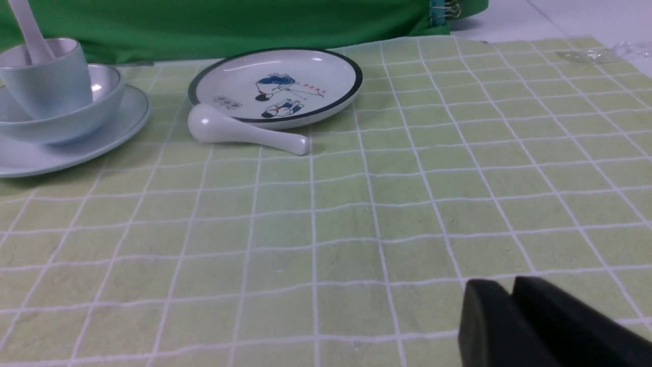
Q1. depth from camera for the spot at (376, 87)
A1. 53.4 cm

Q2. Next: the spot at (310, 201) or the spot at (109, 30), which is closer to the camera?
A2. the spot at (310, 201)

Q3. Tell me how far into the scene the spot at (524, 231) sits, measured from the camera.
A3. 33.6 cm

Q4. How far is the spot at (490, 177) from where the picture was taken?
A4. 38.9 cm

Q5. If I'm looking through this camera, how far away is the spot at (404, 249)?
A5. 32.8 cm

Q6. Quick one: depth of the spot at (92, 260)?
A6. 33.8 cm

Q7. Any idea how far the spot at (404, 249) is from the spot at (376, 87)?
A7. 26.2 cm

